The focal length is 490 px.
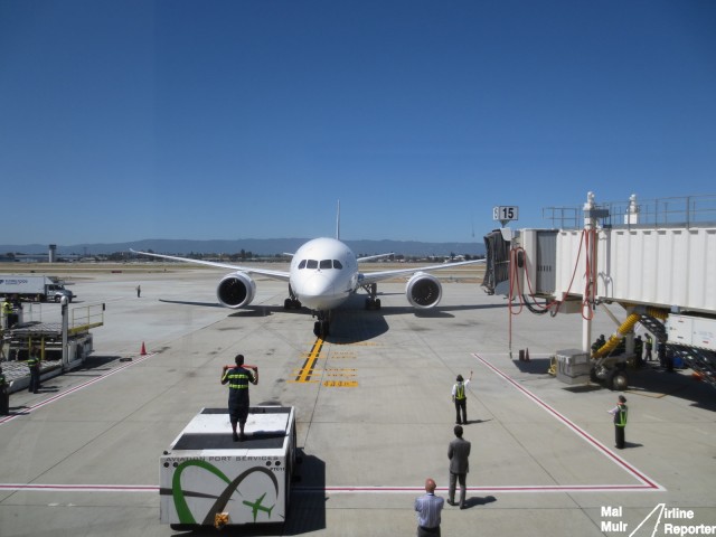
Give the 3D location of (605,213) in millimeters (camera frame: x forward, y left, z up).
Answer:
(15023, -7648, 1709)

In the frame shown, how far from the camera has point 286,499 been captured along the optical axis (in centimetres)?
754

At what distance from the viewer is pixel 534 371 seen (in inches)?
679

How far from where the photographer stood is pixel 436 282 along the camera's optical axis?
97.2 ft

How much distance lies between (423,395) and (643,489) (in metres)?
6.44

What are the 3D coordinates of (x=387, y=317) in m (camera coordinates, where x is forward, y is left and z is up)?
(30.91, -1.88, -3.09)

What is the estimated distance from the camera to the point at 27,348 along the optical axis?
17.7m

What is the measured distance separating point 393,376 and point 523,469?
733cm

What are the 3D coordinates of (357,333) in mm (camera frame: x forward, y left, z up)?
(24703, 28, -3321)

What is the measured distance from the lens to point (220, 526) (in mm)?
7070

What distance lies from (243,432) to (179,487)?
1.35m

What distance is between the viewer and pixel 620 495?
834 centimetres

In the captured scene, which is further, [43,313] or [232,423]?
[43,313]

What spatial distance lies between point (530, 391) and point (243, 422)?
9.89 meters

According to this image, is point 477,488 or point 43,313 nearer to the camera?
point 477,488

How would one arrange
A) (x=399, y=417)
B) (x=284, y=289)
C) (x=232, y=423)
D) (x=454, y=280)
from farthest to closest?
(x=454, y=280) → (x=284, y=289) → (x=399, y=417) → (x=232, y=423)

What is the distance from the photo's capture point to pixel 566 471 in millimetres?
9266

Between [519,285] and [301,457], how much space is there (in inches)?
425

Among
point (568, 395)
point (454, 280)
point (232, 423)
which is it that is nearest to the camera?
point (232, 423)

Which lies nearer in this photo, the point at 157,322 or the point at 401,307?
the point at 157,322

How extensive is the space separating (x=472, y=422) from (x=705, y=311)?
6342 millimetres

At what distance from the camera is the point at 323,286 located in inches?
856

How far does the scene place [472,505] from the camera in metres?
8.04
